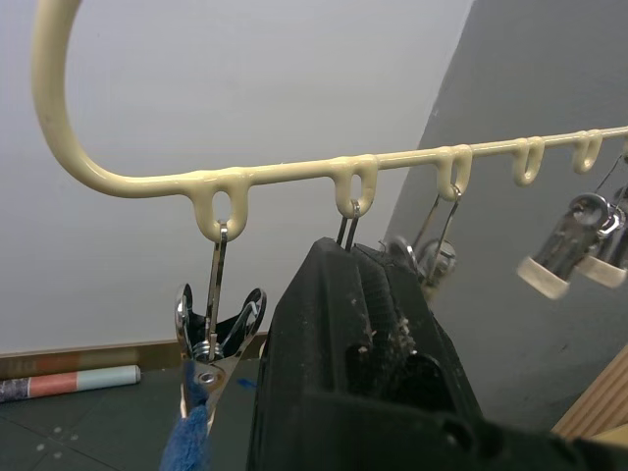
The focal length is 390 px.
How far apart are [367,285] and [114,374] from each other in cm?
100.6

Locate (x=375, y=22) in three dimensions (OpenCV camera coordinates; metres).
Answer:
(0.126, -0.418, 0.759)

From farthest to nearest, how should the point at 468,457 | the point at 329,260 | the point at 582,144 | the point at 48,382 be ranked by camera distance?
the point at 48,382, the point at 582,144, the point at 329,260, the point at 468,457

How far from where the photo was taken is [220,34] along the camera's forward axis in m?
0.666

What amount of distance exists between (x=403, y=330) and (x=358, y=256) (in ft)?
0.090

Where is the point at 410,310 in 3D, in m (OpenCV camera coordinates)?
(0.018, 0.014, 0.071)

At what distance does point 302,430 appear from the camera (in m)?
0.050

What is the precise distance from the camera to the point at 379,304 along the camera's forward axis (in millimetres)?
73

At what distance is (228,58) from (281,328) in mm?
715

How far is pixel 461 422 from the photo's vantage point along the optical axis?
0.169 feet

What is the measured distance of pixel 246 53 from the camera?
27.45 inches

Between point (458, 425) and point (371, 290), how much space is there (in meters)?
0.030

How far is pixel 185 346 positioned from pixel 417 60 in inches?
33.99

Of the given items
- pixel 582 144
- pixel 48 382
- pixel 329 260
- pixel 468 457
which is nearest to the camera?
pixel 468 457

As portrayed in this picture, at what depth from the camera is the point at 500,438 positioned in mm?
50

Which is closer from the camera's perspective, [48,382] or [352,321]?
[352,321]

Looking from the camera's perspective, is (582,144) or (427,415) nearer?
(427,415)

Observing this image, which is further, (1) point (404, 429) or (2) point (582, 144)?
(2) point (582, 144)

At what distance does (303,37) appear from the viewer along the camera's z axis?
72.3 centimetres

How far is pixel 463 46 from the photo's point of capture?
865 mm

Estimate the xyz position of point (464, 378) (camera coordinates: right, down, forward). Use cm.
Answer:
(2.6, 2.4, 6.4)

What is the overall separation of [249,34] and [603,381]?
76.7 centimetres

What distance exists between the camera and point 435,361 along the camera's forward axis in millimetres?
63
